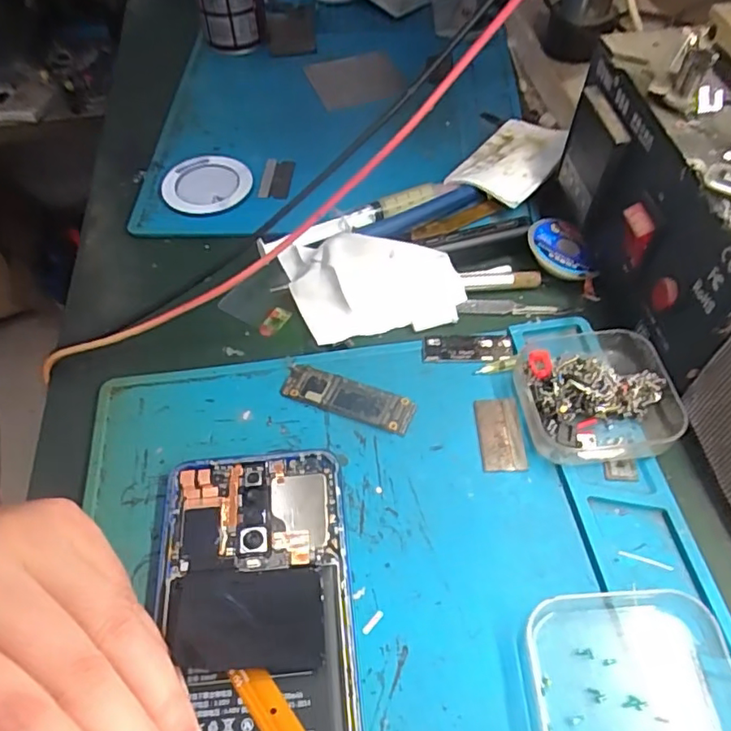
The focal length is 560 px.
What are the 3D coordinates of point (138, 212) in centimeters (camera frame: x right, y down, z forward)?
(-14.1, -9.1, 36.0)

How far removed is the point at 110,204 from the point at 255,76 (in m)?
0.162

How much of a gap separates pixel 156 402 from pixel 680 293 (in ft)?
0.778

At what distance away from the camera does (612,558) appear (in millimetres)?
215

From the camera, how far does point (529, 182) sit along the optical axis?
1.124 ft

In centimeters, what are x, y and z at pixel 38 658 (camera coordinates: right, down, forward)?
(-9.2, 8.2, 14.3)

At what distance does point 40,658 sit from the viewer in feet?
0.471

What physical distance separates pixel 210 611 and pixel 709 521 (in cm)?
20.6

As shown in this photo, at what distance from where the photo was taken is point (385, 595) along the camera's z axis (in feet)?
0.683

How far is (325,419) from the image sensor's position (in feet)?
0.860

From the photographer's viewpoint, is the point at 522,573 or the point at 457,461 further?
the point at 457,461

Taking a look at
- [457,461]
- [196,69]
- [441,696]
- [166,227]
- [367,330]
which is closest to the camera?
[441,696]

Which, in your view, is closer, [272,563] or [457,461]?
[272,563]

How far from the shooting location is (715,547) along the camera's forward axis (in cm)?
22.0

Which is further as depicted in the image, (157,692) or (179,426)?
(179,426)

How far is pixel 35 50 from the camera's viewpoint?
3.395ft

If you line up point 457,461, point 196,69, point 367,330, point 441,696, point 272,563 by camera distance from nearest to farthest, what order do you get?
point 441,696 → point 272,563 → point 457,461 → point 367,330 → point 196,69

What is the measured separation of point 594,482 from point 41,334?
1329 millimetres

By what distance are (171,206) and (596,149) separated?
244 millimetres

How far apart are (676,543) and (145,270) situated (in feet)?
1.004

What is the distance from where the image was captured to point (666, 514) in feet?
0.736

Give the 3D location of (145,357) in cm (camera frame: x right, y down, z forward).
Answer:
(-11.3, -0.2, 28.5)

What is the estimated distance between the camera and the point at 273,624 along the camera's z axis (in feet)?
0.641
